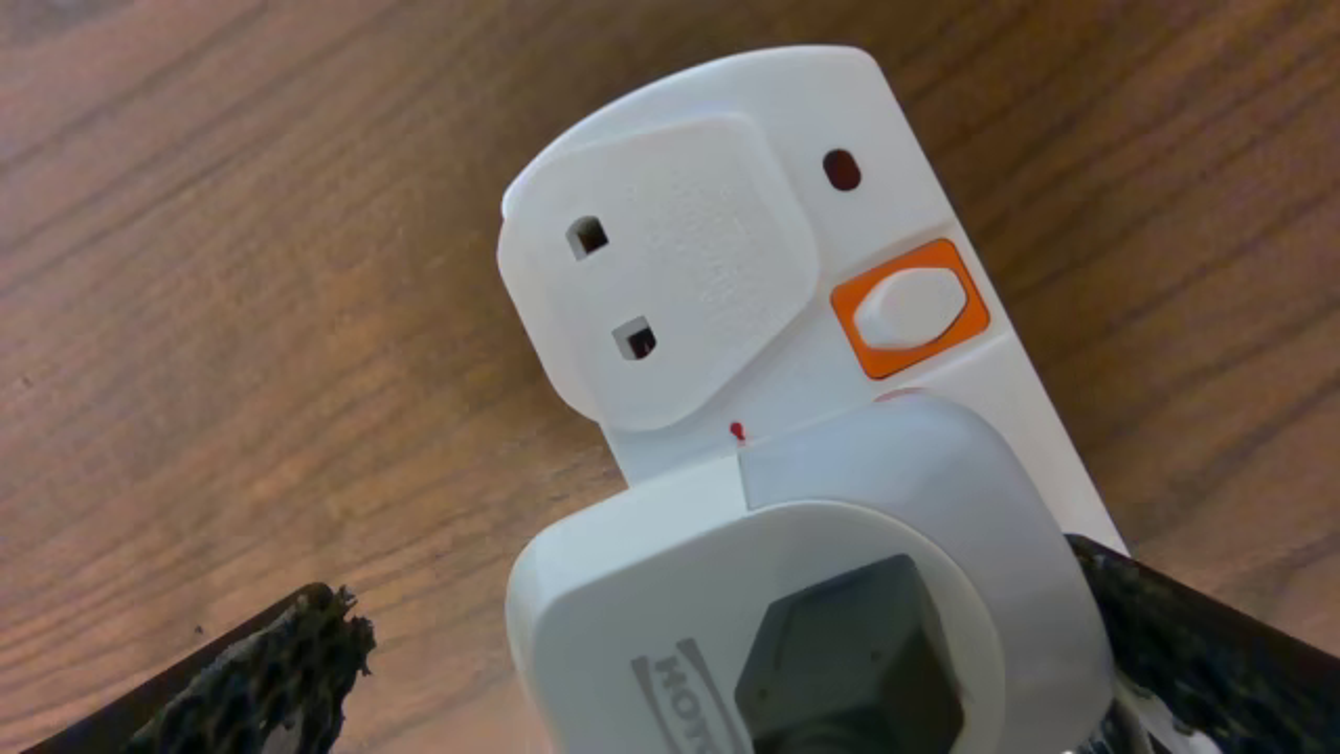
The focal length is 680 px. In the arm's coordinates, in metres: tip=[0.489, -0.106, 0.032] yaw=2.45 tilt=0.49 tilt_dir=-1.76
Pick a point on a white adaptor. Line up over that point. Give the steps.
White adaptor: pixel (765, 317)
Where the gripper would land: (662, 622)
Gap right in the picture ≈ 0.013 m
Gap up in the picture ≈ 0.043 m
Picture right, in the arm's axes = (cos(yaw), sin(yaw)) = (cos(2.45), sin(2.45)) = (-0.770, 0.638)
Picture up, in the arm's axes = (-sin(yaw), cos(yaw)) = (-0.638, -0.770)
Move = gap right × picture right + gap up × picture up = 0.013 × (-0.770, 0.638) + 0.043 × (-0.638, -0.770) = (-0.037, -0.025) m
New position = tip + move = (0.489, -0.106) + (-0.037, -0.025) = (0.452, -0.131) m
Distance to move = √((-0.037)² + (-0.025)²) = 0.045 m
Lined up already (within 0.02 m)? 0.045 ≥ 0.02, so no
